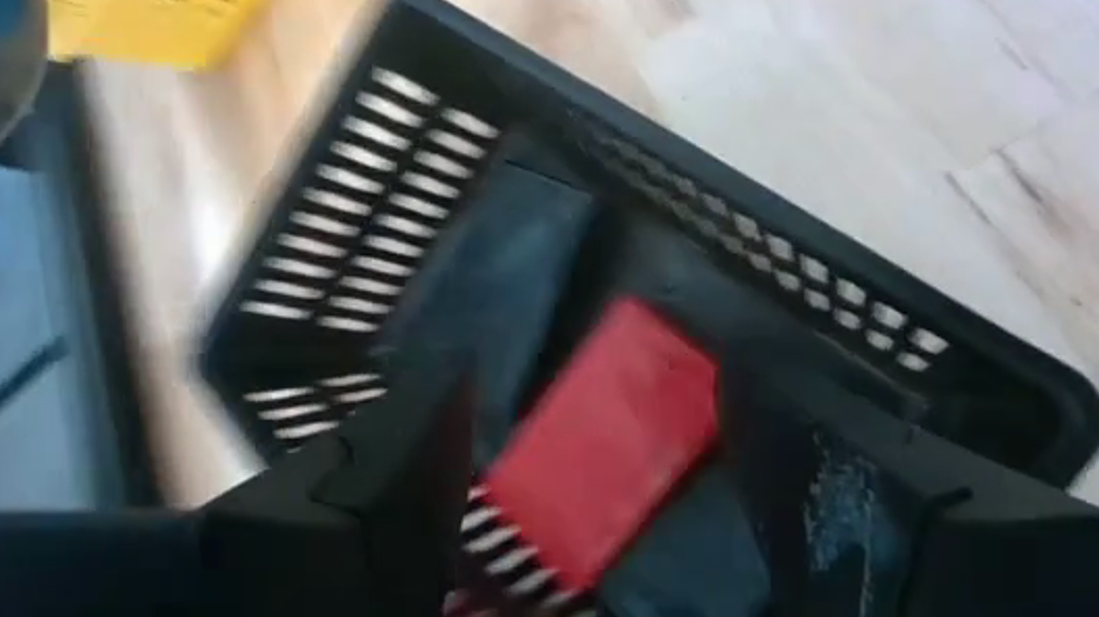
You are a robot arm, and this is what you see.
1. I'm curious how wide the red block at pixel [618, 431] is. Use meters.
0.04 meters
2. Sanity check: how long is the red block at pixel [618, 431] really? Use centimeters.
6 centimeters
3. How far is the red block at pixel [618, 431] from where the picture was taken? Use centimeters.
15 centimeters
